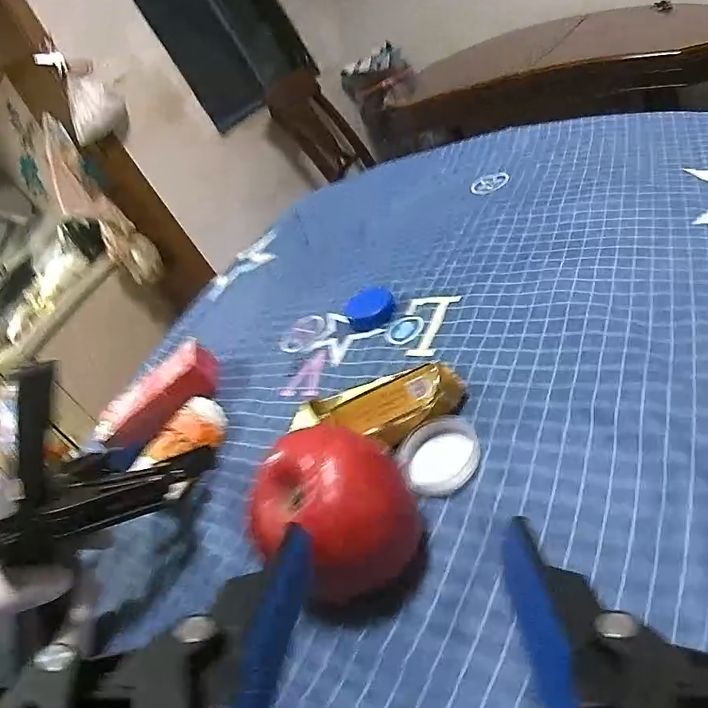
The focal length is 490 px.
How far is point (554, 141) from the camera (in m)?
0.445
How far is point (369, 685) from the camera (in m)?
0.180
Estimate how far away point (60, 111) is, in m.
0.962
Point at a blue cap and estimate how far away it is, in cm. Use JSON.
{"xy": [370, 308], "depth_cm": 35.1}
